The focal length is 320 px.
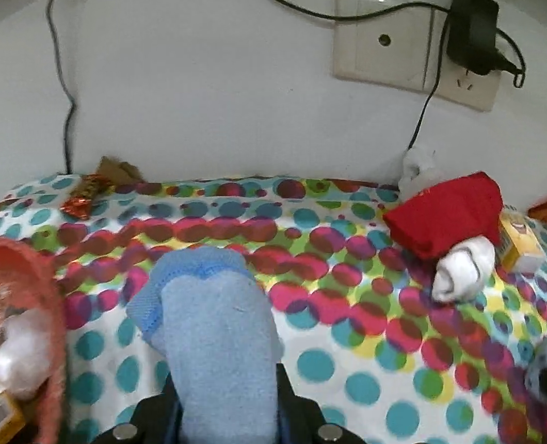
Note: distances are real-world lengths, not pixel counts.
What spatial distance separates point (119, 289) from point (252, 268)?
10.6 centimetres

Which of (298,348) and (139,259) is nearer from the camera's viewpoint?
(298,348)

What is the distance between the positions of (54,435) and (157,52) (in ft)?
0.992

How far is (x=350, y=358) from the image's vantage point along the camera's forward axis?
190 mm

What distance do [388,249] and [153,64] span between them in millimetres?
269

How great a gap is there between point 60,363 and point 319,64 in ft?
0.983

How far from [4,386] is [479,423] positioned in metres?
0.312

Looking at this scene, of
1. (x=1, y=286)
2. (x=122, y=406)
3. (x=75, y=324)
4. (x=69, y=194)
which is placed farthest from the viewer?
(x=69, y=194)

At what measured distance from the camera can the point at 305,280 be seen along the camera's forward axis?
0.780 feet

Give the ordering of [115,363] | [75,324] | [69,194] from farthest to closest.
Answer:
[69,194]
[75,324]
[115,363]

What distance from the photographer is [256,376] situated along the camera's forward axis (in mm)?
90

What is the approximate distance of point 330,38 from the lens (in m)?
0.241

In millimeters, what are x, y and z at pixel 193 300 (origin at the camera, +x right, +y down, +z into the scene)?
(-28, 27, 105)

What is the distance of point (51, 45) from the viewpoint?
8.81 inches

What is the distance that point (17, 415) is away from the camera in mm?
113

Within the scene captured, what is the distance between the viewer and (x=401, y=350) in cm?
19.5

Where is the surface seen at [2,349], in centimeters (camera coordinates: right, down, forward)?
(-16.9, 7.2, 13.2)

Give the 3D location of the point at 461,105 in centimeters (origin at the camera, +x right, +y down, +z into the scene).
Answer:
(19.1, -12.6, 26.7)

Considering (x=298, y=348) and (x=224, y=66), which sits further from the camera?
(x=224, y=66)

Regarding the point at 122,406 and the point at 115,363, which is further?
the point at 115,363

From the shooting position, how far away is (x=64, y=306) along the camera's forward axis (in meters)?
0.205

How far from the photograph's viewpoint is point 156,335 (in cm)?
10.8

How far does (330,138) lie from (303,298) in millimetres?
166
